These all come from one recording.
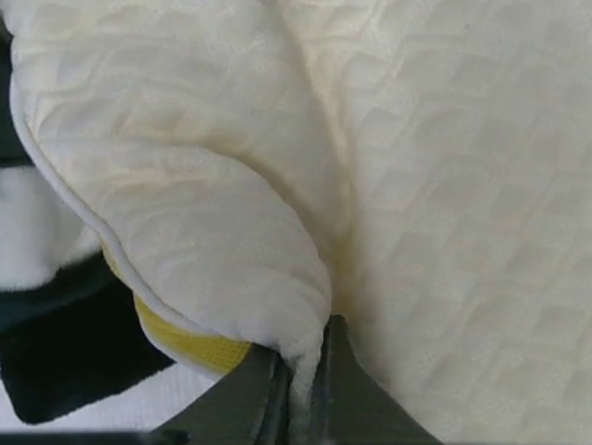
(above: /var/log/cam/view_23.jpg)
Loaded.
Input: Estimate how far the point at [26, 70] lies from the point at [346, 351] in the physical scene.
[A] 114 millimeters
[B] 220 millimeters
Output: A
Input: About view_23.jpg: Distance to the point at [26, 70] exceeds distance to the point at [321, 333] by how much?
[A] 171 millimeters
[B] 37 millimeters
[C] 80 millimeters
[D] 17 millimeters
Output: B
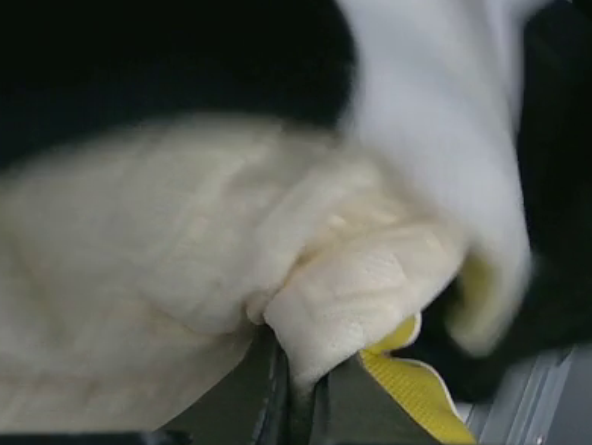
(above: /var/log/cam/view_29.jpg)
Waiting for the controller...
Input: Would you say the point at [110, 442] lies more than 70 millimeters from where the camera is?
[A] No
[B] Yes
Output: A
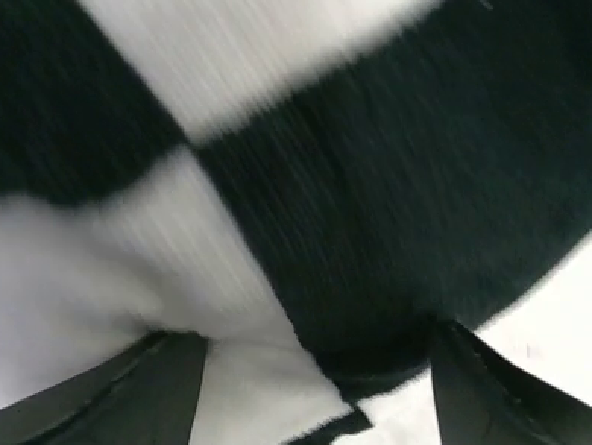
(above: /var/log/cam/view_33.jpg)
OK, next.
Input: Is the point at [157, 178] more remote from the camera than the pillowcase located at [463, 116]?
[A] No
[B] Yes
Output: A
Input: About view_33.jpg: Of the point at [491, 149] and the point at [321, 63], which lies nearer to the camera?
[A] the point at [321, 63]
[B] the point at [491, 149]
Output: A
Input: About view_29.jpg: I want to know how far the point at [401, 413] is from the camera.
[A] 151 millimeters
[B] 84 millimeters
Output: B
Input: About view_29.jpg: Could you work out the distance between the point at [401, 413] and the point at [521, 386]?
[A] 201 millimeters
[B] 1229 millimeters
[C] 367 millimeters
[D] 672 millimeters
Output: C
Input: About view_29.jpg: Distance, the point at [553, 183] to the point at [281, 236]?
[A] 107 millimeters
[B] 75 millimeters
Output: B
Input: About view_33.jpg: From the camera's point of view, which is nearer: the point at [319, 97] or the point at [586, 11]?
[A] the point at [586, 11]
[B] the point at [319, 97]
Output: B
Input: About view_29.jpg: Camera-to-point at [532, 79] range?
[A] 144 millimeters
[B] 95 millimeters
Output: A
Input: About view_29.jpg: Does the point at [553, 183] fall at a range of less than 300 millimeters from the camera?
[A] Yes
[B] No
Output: A
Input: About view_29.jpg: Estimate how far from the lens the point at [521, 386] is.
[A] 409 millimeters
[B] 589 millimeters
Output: A
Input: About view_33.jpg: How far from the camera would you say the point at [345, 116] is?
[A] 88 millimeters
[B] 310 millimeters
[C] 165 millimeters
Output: C
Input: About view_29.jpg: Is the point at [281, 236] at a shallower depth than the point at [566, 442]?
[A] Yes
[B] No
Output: A
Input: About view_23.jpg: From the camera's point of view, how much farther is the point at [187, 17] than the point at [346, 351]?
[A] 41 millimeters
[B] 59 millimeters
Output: B
